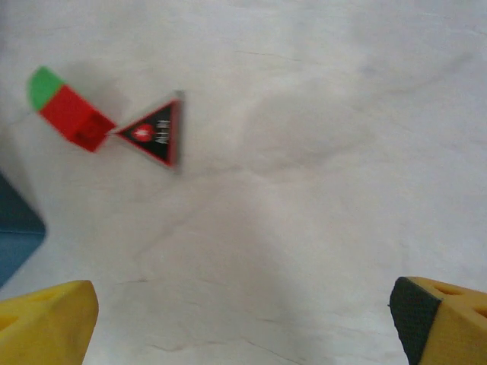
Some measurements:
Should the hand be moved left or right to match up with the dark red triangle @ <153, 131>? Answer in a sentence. Relative to the end effector, the dark red triangle @ <153, 131> falls on the left.
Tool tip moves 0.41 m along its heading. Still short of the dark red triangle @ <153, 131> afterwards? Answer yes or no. no
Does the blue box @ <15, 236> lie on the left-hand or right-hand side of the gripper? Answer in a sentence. Horizontally, the blue box @ <15, 236> is offset from the gripper to the left.
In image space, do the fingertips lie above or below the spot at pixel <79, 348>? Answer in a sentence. In the image, the fingertips are above the spot at pixel <79, 348>.
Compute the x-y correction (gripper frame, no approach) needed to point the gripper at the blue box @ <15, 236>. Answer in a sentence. To center the blue box @ <15, 236> on the tool axis, the gripper moves 160 mm left and 54 mm down.
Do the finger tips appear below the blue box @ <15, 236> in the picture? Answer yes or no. Yes.
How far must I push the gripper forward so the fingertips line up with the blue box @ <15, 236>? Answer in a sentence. For the fingertips to be even with the blue box @ <15, 236>, the arm must advance 102 mm.
